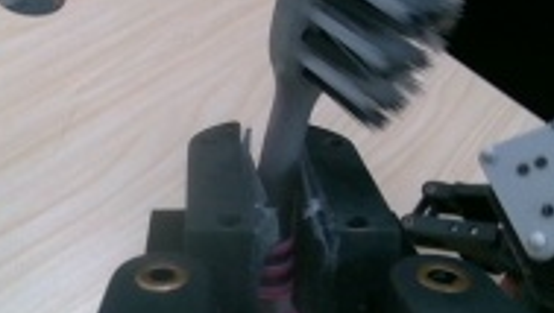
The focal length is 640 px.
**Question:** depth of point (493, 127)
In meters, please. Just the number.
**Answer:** 0.514

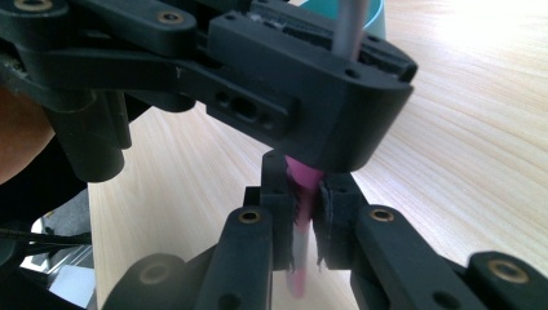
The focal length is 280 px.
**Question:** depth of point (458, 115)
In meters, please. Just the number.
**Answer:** 0.237

